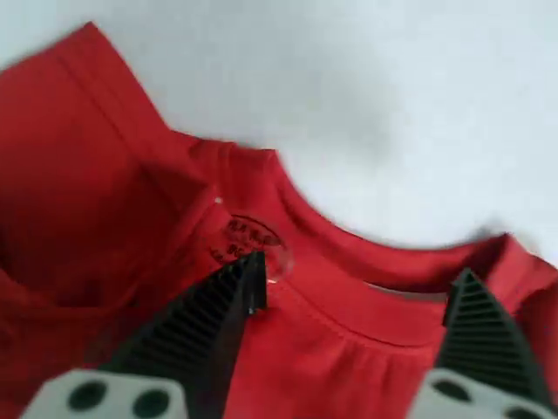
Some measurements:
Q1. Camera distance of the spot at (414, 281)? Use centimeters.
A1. approximately 17.1 cm

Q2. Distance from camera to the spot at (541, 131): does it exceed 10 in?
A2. no

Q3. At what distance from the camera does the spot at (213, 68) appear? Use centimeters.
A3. approximately 15.3 cm

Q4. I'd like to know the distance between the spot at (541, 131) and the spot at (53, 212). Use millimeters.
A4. approximately 207 mm

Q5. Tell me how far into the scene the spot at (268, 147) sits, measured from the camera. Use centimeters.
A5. approximately 16.1 cm

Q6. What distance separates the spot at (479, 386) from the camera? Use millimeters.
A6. approximately 75 mm

